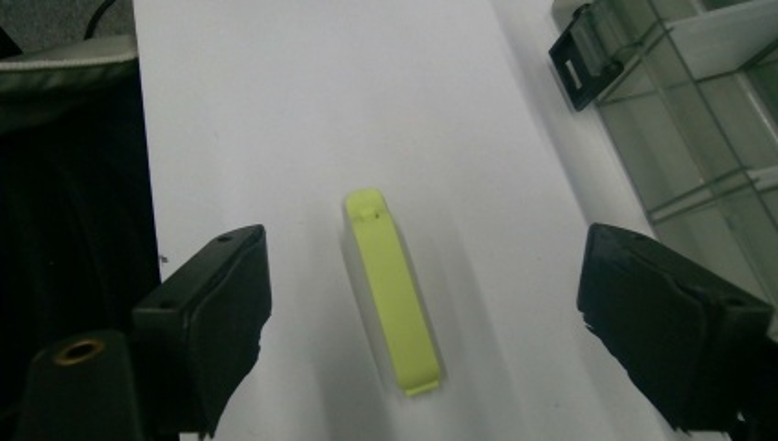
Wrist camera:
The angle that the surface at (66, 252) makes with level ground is 59°.
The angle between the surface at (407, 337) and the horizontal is 2°.
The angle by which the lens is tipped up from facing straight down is 16°.
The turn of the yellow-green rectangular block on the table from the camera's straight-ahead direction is 21°.
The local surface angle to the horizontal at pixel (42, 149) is 48°.
